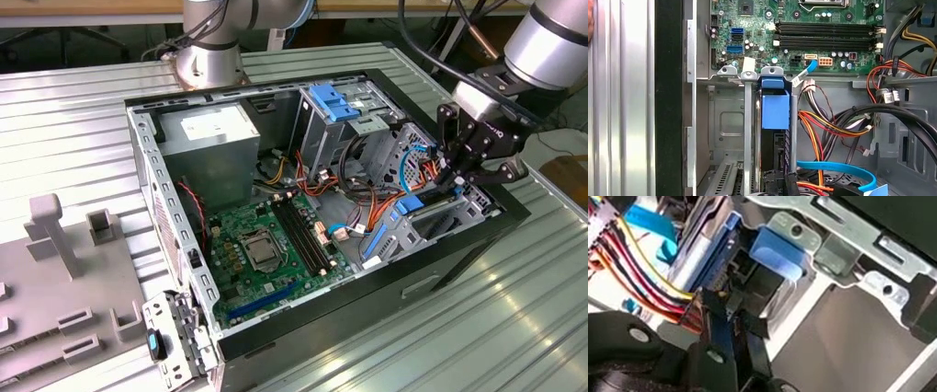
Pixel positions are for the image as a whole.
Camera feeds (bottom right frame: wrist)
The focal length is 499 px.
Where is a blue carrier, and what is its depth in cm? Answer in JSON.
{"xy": [776, 262], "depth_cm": 15.3}
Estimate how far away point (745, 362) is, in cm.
14.0
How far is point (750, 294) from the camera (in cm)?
16.7
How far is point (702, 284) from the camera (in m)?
0.17
